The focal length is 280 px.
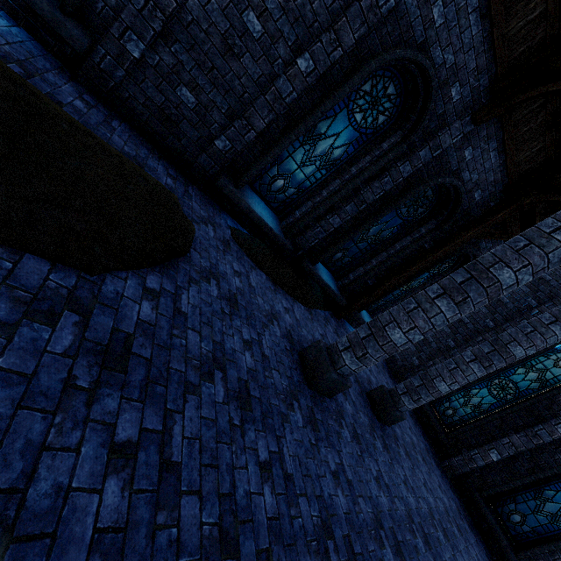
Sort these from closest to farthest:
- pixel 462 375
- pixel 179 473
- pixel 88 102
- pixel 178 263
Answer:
pixel 179 473 < pixel 178 263 < pixel 88 102 < pixel 462 375

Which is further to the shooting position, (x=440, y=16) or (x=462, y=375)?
(x=462, y=375)

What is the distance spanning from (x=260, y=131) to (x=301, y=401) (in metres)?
4.84

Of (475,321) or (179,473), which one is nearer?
(179,473)

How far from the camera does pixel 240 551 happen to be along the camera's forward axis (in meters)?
2.11

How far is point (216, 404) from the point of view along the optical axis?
276 centimetres

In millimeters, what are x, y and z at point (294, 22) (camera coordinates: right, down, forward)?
(227, -4052, 4402)

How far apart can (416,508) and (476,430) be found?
5.55 meters

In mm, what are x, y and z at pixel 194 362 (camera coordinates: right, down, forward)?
(-877, 833, 2850)

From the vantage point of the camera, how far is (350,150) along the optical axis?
6.38 metres

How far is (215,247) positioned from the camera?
4.82m

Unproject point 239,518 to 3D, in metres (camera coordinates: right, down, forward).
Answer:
(-0.33, 1.92, 2.26)

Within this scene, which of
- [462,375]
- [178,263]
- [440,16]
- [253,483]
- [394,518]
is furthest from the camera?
[462,375]

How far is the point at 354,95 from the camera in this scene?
5.64 m

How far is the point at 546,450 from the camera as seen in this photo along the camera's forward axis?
26.8 ft

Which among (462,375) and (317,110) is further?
(462,375)

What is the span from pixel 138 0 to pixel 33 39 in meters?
1.58

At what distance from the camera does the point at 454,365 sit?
6227 mm

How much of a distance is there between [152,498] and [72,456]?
1.94 ft

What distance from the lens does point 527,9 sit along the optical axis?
488 centimetres

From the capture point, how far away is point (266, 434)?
311 cm

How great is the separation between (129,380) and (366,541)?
3577mm

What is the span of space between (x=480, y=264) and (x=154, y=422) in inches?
176
